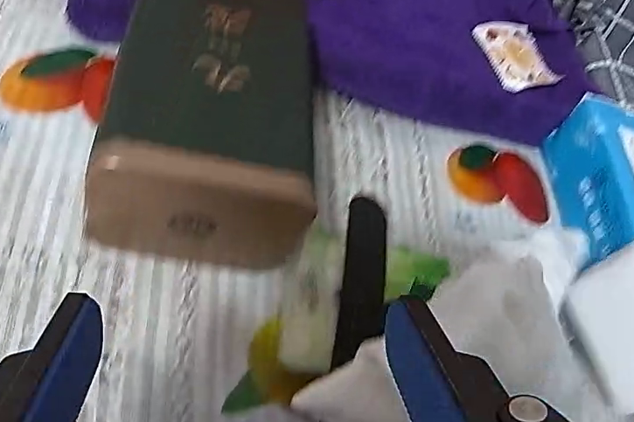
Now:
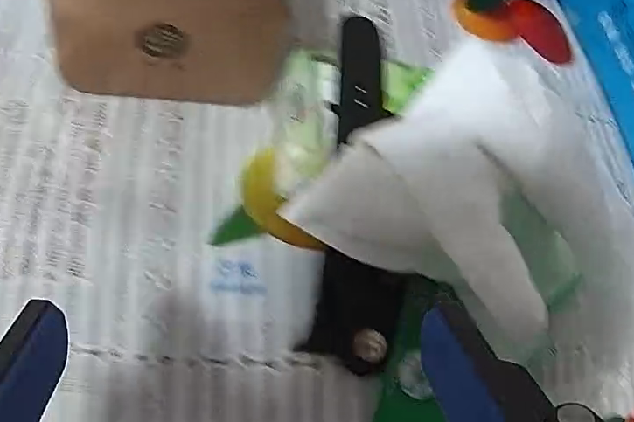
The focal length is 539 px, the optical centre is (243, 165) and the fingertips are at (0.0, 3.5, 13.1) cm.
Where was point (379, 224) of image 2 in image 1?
[371, 417]
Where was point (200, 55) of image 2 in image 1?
[223, 235]
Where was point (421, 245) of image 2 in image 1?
out of view
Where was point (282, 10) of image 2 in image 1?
[311, 215]
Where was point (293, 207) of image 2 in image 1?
[302, 397]
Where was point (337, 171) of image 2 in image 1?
[346, 378]
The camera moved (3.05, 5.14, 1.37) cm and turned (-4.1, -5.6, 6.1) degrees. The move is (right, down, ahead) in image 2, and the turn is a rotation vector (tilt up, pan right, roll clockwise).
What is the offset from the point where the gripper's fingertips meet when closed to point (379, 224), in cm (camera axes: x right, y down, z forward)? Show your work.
Match in image 1: (371, 417)
Lens distortion: too large to triangulate
Depth by eye ≈ 15.2 cm
Right of the camera = (x − centre x) × depth ÷ focal length = (379 − 243) × 15.2 ÷ 539 = 3.8 cm
Down from the camera = (y − centre y) × depth ÷ focal length = (224 − 165) × 15.2 ÷ 539 = 1.7 cm
From the fingertips = (right, down, depth) − fingertips = (3.8, 1.7, 15.2) − (0.0, 3.5, 13.1) = (3.8, -1.8, 2.1) cm
If I closed now, would that point be between the fingertips? no
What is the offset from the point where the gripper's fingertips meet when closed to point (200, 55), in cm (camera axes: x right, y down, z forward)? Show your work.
Match in image 1: (223, 235)
Lens distortion: small
With the camera's turn undone = (223, 235) rotated by (4.1, 5.6, -6.1) degrees = (281, 195)
Parallax in y = 195 − 55 = 140 px
Pixels from centre = 195 − 165 = 30 px
Depth = (focal length × move down − pixels from centre × move ahead) ÷ parallax = (539 × 5.14 − 30 × 1.37) ÷ 140 = (2770.46 − 41.1) ÷ 140 = 2729.36 ÷ 140 = 19.5 cm
Right of the camera = (x − centre x) × depth ÷ focal length = (200 − 243) × 19.5 ÷ 539 = -1.6 cm
Down from the camera = (y − centre y) × depth ÷ focal length = (55 − 165) × 19.5 ÷ 539 = -4.0 cm
From the fingertips = (right, down, depth) − fingertips = (-1.6, -4.0, 19.5) − (0.0, 3.5, 13.1) = (-1.6, -7.5, 6.4) cm
If I closed now, would that point be between the fingertips? no
